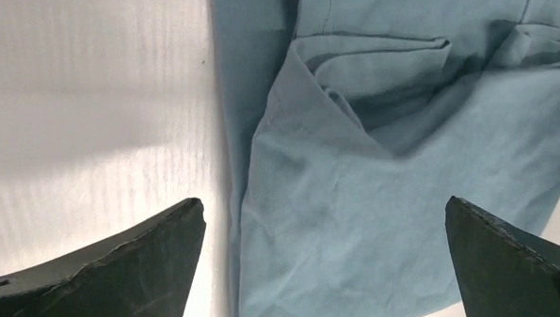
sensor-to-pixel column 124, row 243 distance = 10.4cm
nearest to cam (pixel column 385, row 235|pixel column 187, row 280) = pixel column 187, row 280
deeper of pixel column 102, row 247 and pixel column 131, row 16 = pixel column 131, row 16
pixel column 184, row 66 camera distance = 17.8cm
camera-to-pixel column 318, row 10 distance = 19.0cm
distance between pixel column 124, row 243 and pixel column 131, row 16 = 9.8cm
